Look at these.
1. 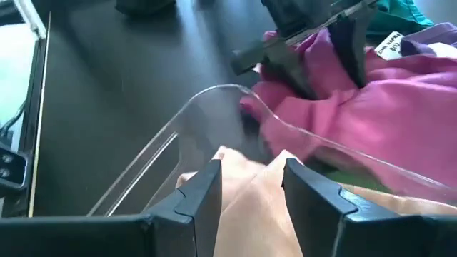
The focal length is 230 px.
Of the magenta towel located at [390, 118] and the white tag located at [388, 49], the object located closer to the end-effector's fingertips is the magenta towel.
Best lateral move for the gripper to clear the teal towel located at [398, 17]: left.
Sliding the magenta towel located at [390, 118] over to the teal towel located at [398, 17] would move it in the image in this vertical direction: up.
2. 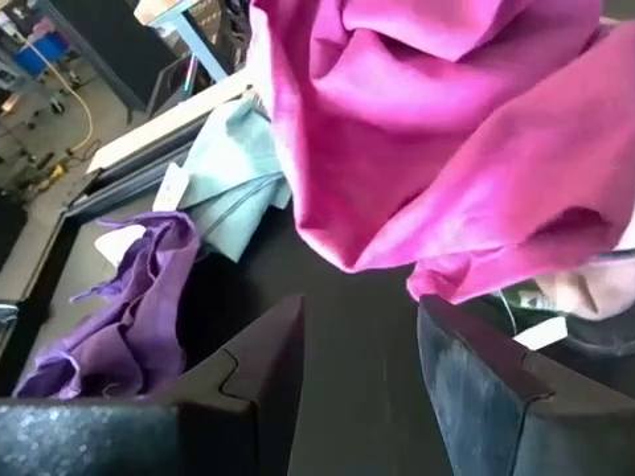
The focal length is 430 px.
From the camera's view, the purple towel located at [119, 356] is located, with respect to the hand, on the left.
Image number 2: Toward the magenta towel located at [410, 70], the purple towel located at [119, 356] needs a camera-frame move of 17.1 centimetres right, 14.4 centimetres up and 11.3 centimetres back.
